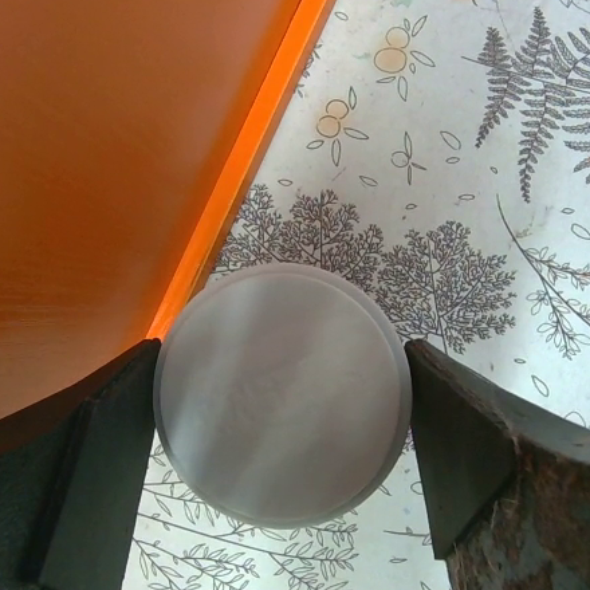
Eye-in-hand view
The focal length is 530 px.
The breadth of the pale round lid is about 6.4 centimetres.
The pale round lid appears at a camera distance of 12.9 centimetres.
